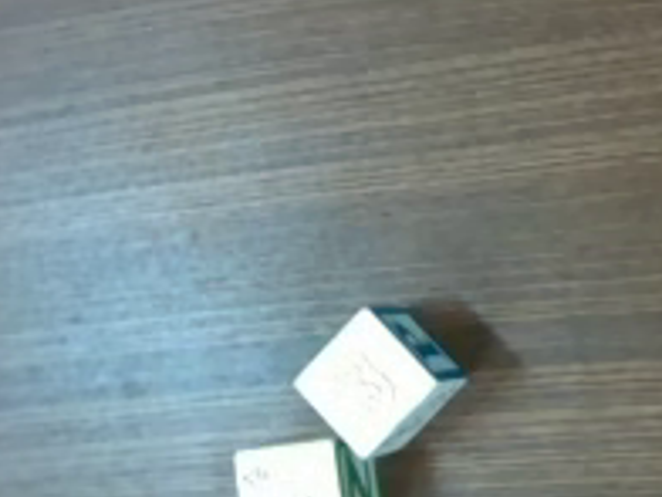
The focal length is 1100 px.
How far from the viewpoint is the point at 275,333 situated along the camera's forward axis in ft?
1.128

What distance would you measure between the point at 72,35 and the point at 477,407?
178 millimetres

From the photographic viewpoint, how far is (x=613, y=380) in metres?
0.300

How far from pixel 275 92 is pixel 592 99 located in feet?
0.324

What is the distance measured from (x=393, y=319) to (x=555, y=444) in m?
0.059

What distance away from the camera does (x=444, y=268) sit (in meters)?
0.323

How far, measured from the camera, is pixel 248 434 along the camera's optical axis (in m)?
0.345

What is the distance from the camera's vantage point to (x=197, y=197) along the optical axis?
1.172ft

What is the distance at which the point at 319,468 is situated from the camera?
0.990ft

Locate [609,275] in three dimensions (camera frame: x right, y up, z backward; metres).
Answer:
(0.079, -0.007, -0.303)

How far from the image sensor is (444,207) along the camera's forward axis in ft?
1.062

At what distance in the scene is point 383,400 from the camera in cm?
29.6

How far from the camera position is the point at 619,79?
1.000 ft

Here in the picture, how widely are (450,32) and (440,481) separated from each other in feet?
0.433

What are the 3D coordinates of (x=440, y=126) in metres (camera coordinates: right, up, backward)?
(0.033, 0.036, -0.326)

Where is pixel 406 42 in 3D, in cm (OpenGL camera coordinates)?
(2.4, 6.1, -33.2)
